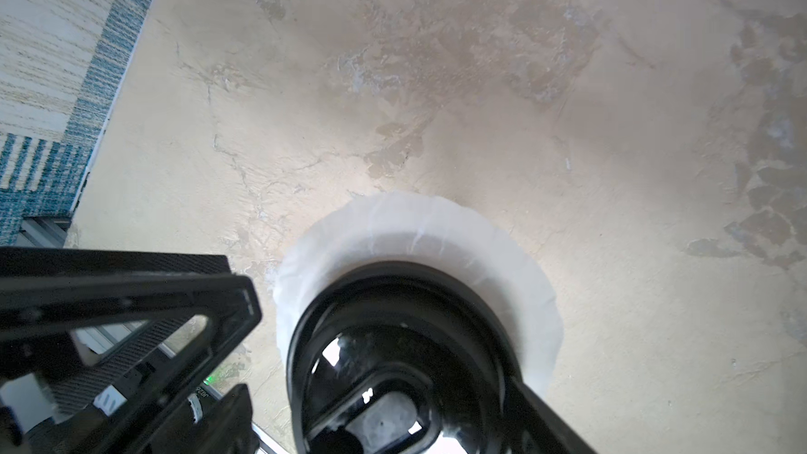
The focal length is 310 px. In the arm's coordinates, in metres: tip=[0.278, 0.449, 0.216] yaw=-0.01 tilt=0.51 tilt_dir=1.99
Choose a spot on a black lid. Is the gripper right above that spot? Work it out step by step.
Black lid: pixel (401, 321)
Spot straight below the gripper: (385, 398)
Offset right in the image: about 0.005 m
Offset up in the image: about 0.023 m
Image right, in the arm's axes = (cos(yaw), sin(yaw)) = (cos(-0.01), sin(-0.01)) = (1.000, -0.010)
Image up, in the arm's axes = (-sin(yaw), cos(yaw)) = (0.010, 1.000)
Move = offset right * image right + offset up * image up = 0.005 * (1.000, -0.010) + 0.023 * (0.010, 1.000) = (0.005, 0.023) m
Goal = tip + move = (0.278, 0.449) + (0.005, 0.023) = (0.283, 0.472) m
Distance to move = sqrt(0.005^2 + 0.023^2) = 0.024 m
Lined up (within 0.02 m)? 0.024 >= 0.02, so no
